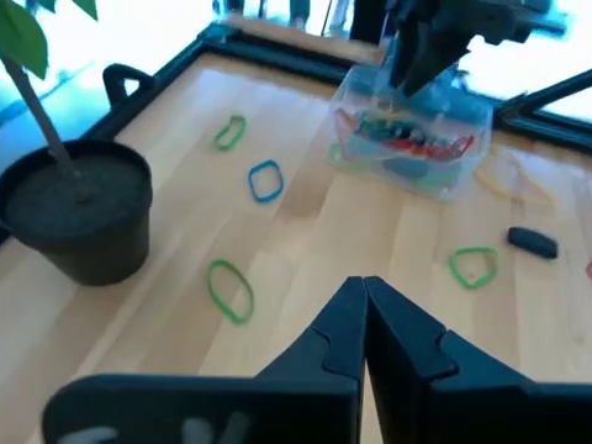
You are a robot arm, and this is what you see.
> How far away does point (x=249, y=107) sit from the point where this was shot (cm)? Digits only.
60.7
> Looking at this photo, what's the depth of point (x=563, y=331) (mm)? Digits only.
399
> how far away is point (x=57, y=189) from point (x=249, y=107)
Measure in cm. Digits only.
32.2
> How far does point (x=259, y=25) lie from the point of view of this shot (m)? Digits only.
0.762
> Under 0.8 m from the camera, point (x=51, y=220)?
yes
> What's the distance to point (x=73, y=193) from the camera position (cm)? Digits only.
35.3
